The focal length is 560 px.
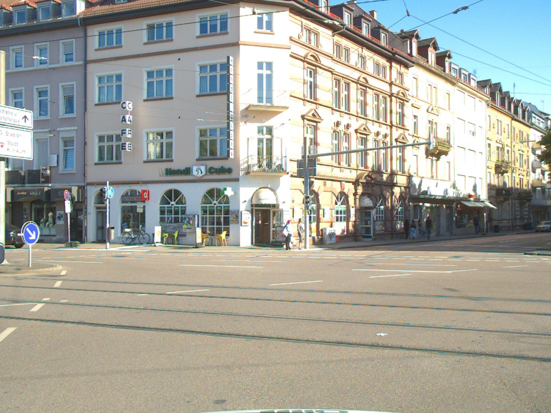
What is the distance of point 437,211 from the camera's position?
179 ft

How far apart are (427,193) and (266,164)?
22.9 meters

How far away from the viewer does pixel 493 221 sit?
224 ft

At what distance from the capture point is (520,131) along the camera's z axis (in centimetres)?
7947

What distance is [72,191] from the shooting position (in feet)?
120

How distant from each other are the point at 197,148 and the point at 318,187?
8.37 metres

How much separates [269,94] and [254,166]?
4.43 m

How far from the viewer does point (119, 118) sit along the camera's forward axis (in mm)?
36742

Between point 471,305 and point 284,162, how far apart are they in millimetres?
25269

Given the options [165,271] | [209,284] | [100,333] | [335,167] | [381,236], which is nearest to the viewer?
[100,333]

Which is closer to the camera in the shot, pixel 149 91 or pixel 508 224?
pixel 149 91

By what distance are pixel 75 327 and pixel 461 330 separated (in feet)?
17.0

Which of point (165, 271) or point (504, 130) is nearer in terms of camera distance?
point (165, 271)

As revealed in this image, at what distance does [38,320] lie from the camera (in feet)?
26.7

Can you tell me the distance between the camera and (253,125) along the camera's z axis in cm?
3361

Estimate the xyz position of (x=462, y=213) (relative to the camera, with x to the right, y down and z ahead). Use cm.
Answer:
(2262, 86, 6730)

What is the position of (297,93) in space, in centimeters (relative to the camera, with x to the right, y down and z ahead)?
(141, -687, 3528)

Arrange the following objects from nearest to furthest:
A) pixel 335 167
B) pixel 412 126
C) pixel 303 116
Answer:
pixel 303 116, pixel 335 167, pixel 412 126

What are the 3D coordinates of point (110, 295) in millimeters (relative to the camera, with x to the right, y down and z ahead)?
(-3155, 1629, 10630)

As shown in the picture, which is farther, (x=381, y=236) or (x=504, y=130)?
(x=504, y=130)

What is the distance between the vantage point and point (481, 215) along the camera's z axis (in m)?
59.3

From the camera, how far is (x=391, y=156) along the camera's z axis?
46.3 meters

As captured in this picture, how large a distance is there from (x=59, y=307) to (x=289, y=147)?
84.3ft
